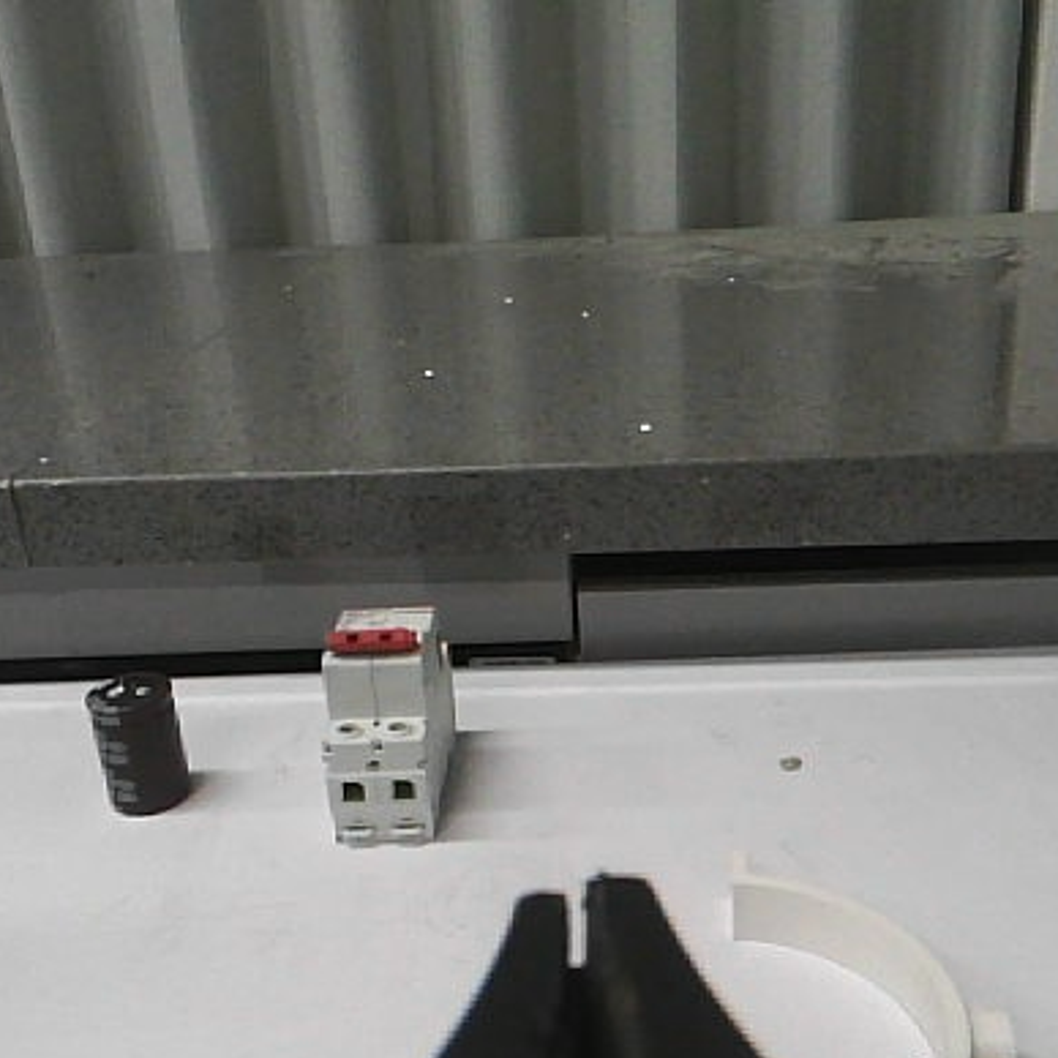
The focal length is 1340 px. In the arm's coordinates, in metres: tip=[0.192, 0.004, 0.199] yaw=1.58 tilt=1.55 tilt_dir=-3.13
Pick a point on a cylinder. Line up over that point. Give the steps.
Cylinder: at (134, 721)
Going straight down, the gripper lands: below the picture
Error right in the picture: about -0.169 m
Error up in the picture: about 0.341 m
Picture right, in the arm's axes = (cos(yaw), sin(yaw)) = (cos(1.58), sin(1.58)) = (-0.009, 1.000)
Picture up, in the arm's axes = (-sin(yaw), cos(yaw)) = (-1.000, -0.009)
Move = error right * picture right + error up * picture up = -0.169 * (-0.009, 1.000) + 0.341 * (-1.000, -0.009) = (-0.339, -0.172) m
New position = tip + move = (0.192, 0.004) + (-0.339, -0.172) = (-0.147, -0.168) m
Length of the move = sqrt((-0.339)^2 + (-0.172)^2) = 0.380 m
Lined up to begin with (within 0.02 m)? 0.380 >= 0.02, so no
